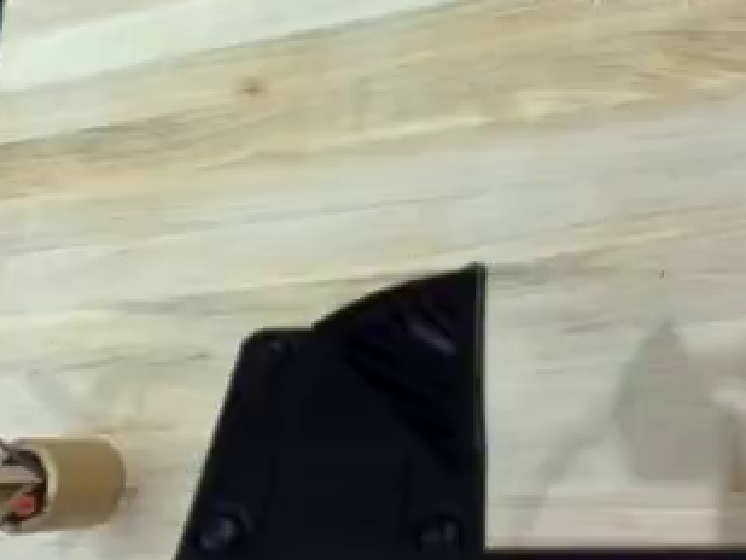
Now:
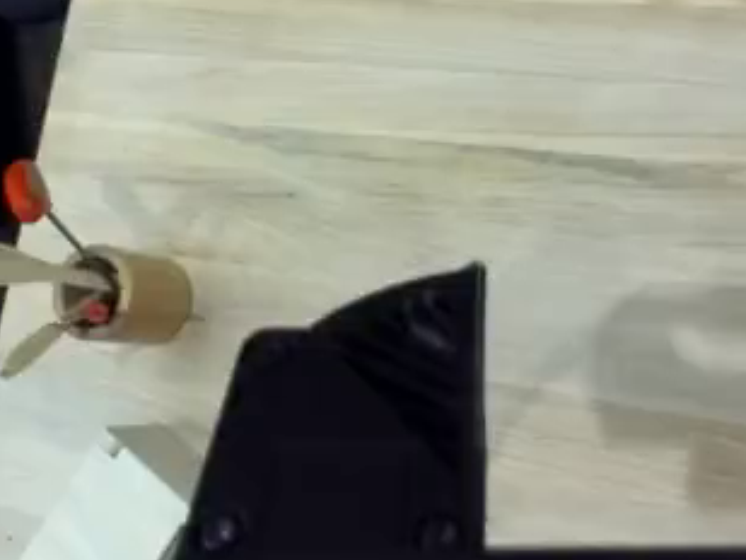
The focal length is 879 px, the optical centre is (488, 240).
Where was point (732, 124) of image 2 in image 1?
[583, 214]
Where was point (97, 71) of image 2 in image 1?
[11, 274]
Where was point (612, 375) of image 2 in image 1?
[519, 469]
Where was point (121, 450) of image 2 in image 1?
out of view
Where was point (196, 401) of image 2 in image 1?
out of view
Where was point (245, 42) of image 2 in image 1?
[141, 222]
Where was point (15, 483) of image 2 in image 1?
out of view
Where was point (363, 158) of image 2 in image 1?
[262, 308]
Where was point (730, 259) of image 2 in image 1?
[604, 338]
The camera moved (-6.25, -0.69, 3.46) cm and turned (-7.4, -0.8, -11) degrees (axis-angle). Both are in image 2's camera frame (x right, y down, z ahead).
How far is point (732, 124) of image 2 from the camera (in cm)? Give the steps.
Same point in image 1: (583, 214)
Lens distortion: small
Corrected for the turn = (583, 214) rotated by (7.4, 0.8, 11) degrees = (611, 120)
Shift in x = 611 − 732 = -121 px
Pixels from centre = 611 − 488 = 123 px
Depth = (focal length × move right − pixels from centre × move ahead) / shift = (879 × (-6.25) − 123 × 3.46) / (-121) = (-5493.75 − 425.58) / (-121) = -5919.33 / (-121) = 48.9 cm
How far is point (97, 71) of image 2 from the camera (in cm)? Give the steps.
Same point in image 1: (11, 274)
Lens distortion: small
Corrected for the turn = (11, 274) rotated by (7.4, 0.8, 11) degrees = (35, 70)
Shift in x = 35 − 97 = -62 px
Pixels from centre = 35 − 488 = -453 px
Depth = (focal length × move right − pixels from centre × move ahead) / shift = (879 × (-6.25) − (-453) × 3.46) / (-62) = (-5493.75 − (-1567.38)) / (-62) = -3926.37 / (-62) = 63.3 cm
